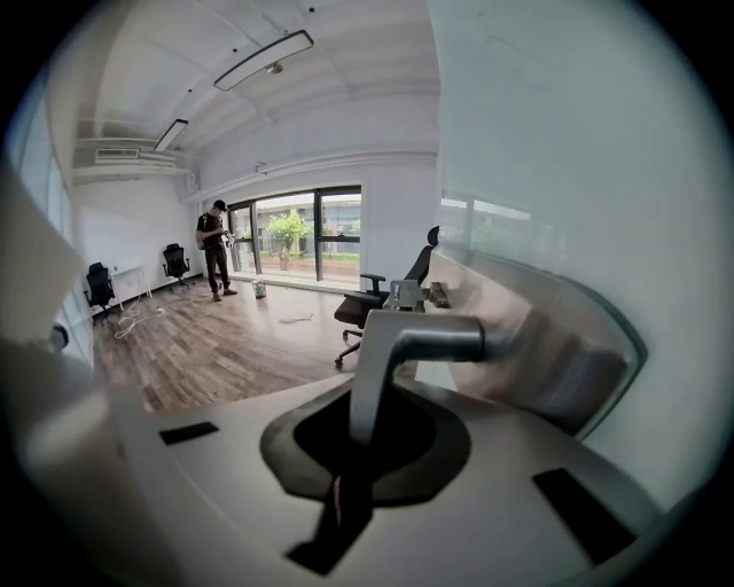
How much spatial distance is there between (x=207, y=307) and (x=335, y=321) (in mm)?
2165

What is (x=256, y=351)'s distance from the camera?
1.441 metres

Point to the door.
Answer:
[551, 172]

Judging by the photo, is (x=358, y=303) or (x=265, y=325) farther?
(x=265, y=325)

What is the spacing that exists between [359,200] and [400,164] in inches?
33.32

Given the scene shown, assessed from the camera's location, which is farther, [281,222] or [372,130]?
[281,222]

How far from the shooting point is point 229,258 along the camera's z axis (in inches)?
144.87

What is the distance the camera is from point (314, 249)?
3125 millimetres

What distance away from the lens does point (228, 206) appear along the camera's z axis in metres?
3.323

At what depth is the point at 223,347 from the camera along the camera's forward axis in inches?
55.41

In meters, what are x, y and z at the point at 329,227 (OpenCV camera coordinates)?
(-0.675, -1.077, 2.944)

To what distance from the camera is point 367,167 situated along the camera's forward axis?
7.291ft

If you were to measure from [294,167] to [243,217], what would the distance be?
2099mm

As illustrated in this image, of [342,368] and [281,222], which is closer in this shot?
[342,368]

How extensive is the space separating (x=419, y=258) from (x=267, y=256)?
3.437m

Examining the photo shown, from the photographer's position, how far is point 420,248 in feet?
7.628

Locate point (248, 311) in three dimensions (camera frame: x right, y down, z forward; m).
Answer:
(-1.712, 0.334, 2.185)

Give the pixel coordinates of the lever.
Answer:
(397,345)

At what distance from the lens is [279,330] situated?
1801mm
